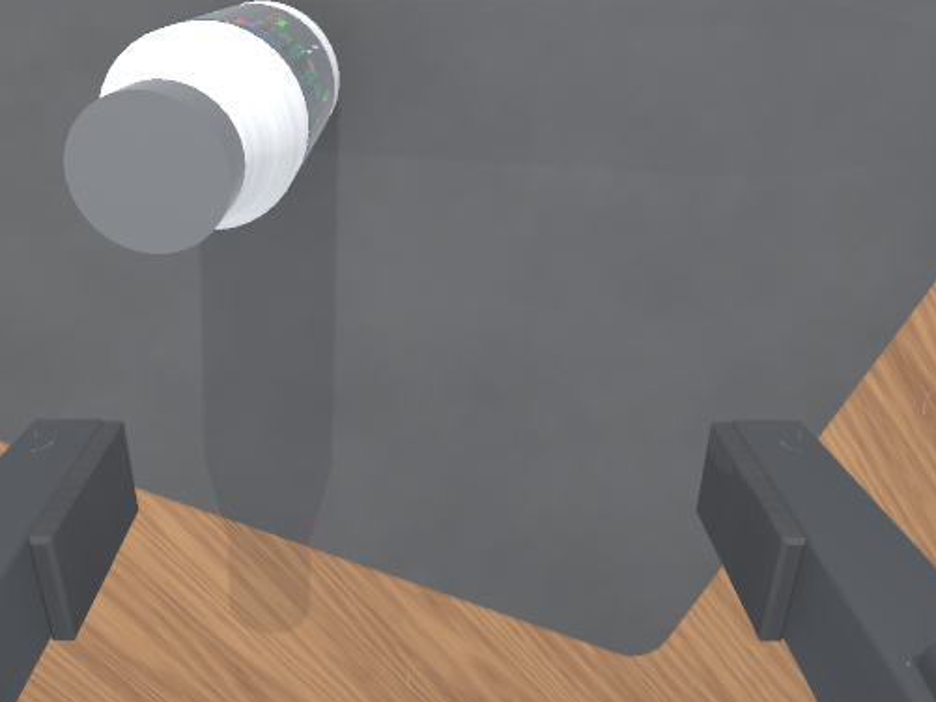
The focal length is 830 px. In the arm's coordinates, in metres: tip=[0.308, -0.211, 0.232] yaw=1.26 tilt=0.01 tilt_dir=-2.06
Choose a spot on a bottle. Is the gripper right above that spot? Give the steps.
Bottle: pixel (200, 126)
Where the gripper would land: (424, 151)
Error right in the image: about -0.039 m
Error up in the image: about 0.033 m
Image right, in the arm's axes = (cos(yaw), sin(yaw)) = (cos(1.26), sin(1.26)) = (0.306, 0.952)
Image up, in the arm's axes = (-sin(yaw), cos(yaw)) = (-0.952, 0.306)
Move = error right * image right + error up * image up = -0.039 * (0.306, 0.952) + 0.033 * (-0.952, 0.306) = (-0.043, -0.027) m
Goal = tip + move = (0.308, -0.211) + (-0.043, -0.027) = (0.265, -0.238) m
Length of the move = sqrt((-0.043)^2 + (-0.027)^2) = 0.051 m
Lined up (within 0.02 m)? 0.051 >= 0.02, so no
